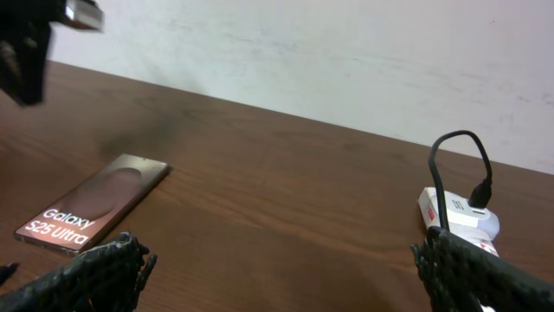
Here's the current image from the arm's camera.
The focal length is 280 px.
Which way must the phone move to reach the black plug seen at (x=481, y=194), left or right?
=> right
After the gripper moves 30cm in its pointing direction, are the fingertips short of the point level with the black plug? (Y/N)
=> N
